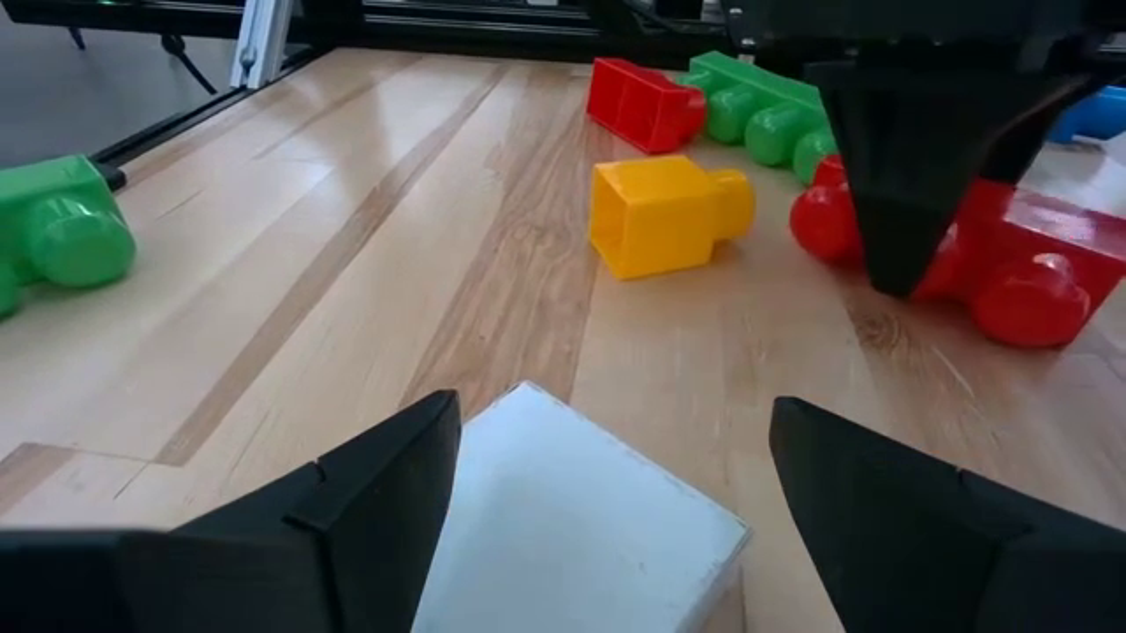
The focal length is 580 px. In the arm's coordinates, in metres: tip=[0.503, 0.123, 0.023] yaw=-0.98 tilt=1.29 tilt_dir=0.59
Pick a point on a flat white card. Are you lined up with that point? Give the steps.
Flat white card: at (563, 510)
Where the gripper would land if it went straight down: (615, 469)
Gap right in the image ≈ -0.010 m
Gap up in the image ≈ -0.010 m
Image right, in the arm's axes = (cos(yaw), sin(yaw)) = (cos(-0.98), sin(-0.98)) = (0.557, -0.830)
Image up, in the arm's axes = (-sin(yaw), cos(yaw)) = (0.830, 0.557)
Move = gap right · image right + gap up · image up = -0.010 · (0.557, -0.830) + (-0.010) · (0.830, 0.557) = (-0.014, 0.003) m
New position = tip + move = (0.503, 0.123) + (-0.014, 0.003) = (0.489, 0.126) m
Length of the move = √((-0.014)² + 0.003²) = 0.014 m
Lined up (within 0.02 m)? 0.014 < 0.02, so yes
